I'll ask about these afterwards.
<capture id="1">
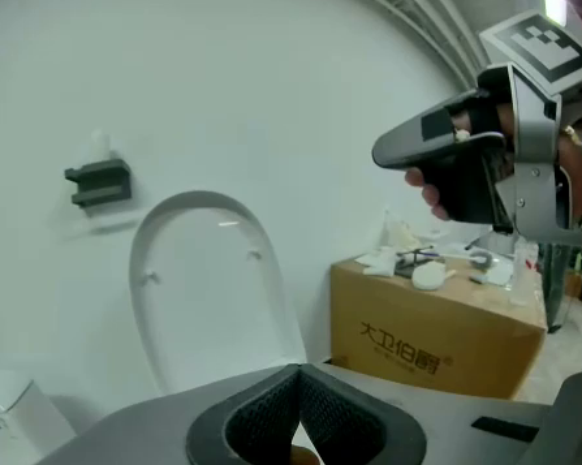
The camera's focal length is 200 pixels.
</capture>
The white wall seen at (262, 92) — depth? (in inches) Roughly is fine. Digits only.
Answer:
27
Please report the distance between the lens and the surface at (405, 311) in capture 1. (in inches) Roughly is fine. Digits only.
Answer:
21
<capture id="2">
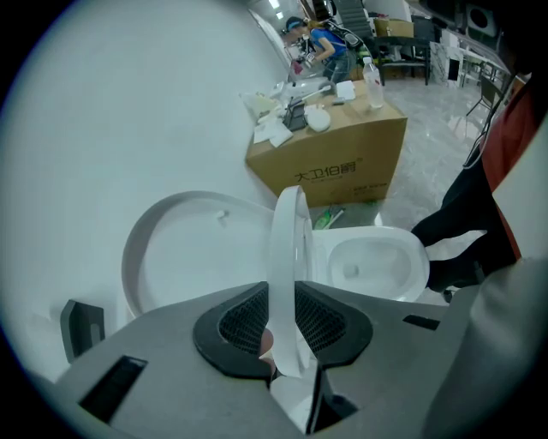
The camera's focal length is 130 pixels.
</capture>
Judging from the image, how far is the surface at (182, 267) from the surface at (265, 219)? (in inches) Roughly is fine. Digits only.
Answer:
10
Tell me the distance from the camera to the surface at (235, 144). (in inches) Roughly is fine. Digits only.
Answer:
24
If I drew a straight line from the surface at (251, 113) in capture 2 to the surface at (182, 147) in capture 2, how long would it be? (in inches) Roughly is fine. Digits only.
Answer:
25
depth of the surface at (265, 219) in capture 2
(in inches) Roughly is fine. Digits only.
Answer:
15
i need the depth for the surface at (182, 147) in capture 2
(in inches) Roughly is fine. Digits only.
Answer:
14
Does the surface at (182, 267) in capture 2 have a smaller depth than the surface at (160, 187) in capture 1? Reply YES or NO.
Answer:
YES
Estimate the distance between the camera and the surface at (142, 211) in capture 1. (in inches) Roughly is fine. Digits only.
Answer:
20
